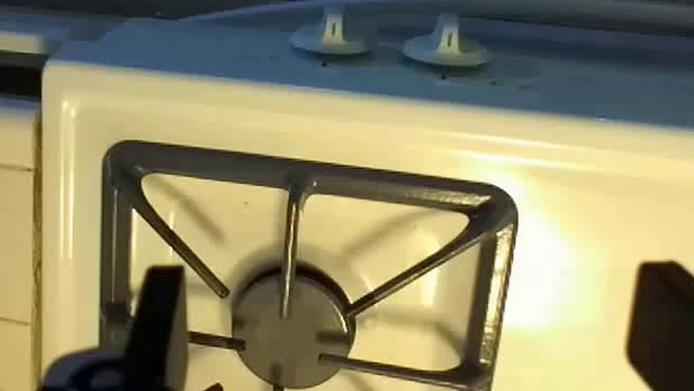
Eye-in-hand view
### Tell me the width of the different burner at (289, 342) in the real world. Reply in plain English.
Close to 71 millimetres.

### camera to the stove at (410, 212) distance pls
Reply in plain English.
I'd estimate 521 millimetres.

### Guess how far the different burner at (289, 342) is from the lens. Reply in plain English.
Estimated at 549 millimetres.

